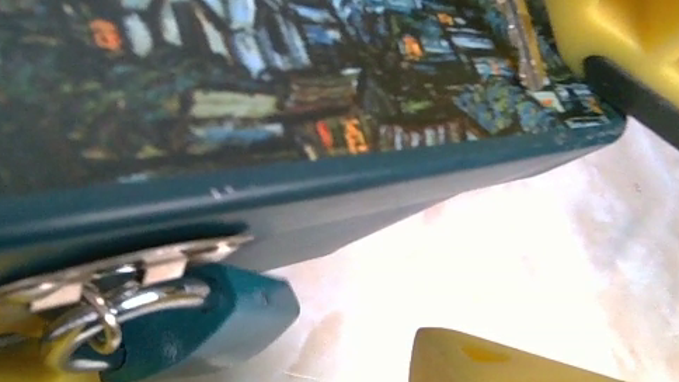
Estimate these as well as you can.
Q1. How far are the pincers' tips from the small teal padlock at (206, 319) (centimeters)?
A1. 3.1 cm

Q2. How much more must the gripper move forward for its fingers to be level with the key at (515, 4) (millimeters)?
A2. 8 mm

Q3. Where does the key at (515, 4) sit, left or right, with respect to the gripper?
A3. Right

